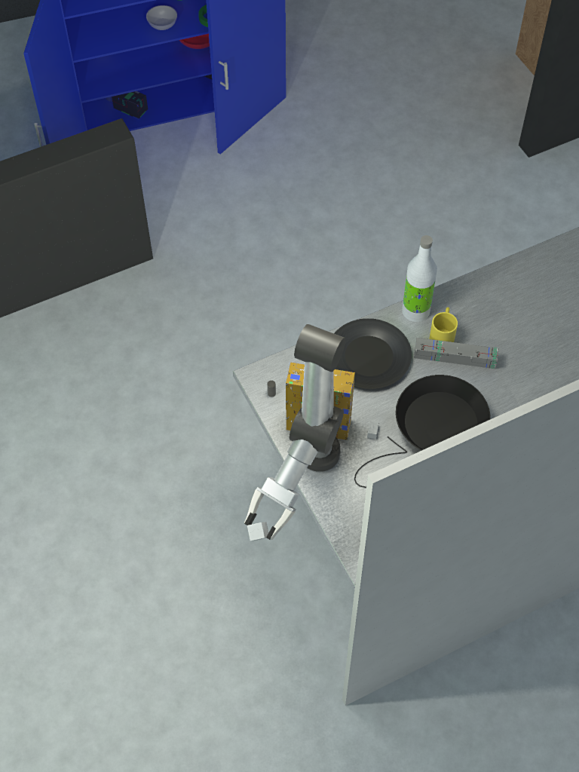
Is the surface at (x=417, y=55) nearer to the camera than the pan at (x=439, y=409), or the other way round? Answer: pan at (x=439, y=409)
Is the surface at (x=307, y=577) nearer to the camera than the mug at (x=444, y=326), or the other way round? Answer: mug at (x=444, y=326)
Is the surface at (x=347, y=359) nearer to the camera than the surface at (x=334, y=41), or the other way round? Answer: surface at (x=347, y=359)
Is the box at (x=456, y=353) nearer to the camera than the surface at (x=61, y=639), or the other way round? Answer: box at (x=456, y=353)
Is the surface at (x=223, y=690) nearer to the camera than the surface at (x=391, y=453), or the other way round? Answer: surface at (x=391, y=453)
Please determine how far apart the mug at (x=444, y=326) and the pan at (x=439, y=409) are. Give it in meters. Leave out the unit. Answer: 0.25
How much is the distance from the surface at (x=417, y=55) to the surface at (x=334, y=41)? Give it in meters. Leave out the unit. Answer: 0.35
Distance of the box at (x=456, y=353) relative to the surface at (x=347, y=359)? Give it in meters. Leave out the unit. Answer: 0.28
